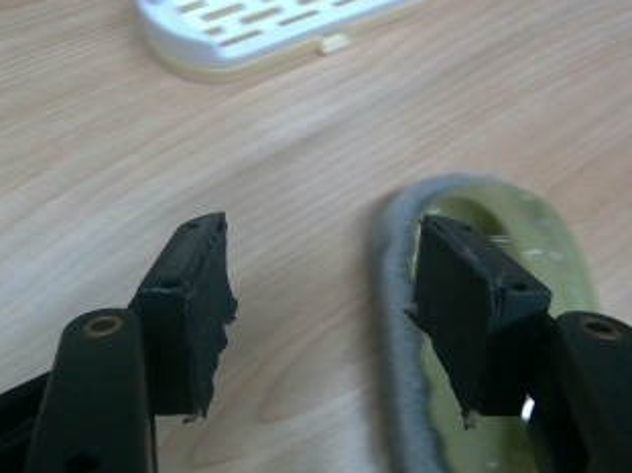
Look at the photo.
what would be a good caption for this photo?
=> an open black gripper over a wooden surface with a yellow-green object and a slotted white plastic item.
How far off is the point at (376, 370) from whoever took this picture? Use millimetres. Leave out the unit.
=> 174
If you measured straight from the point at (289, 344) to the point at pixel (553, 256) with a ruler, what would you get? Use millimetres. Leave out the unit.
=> 102
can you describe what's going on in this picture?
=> two black gripper fingers are open above a light wood-grain surface. on the right, partly behind one finger, is a rounded yellow-green object with a fuzzy grey edge. at the top there's part of a pale, slotted plastic item with a cream base.
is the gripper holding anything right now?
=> no, its jaws are open and there's nothing gripped between them.
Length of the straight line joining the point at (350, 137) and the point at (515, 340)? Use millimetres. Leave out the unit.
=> 149
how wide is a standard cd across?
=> a standard cd is 12 cm across, or about 4.7 inches.
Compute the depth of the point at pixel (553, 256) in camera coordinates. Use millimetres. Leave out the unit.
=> 165
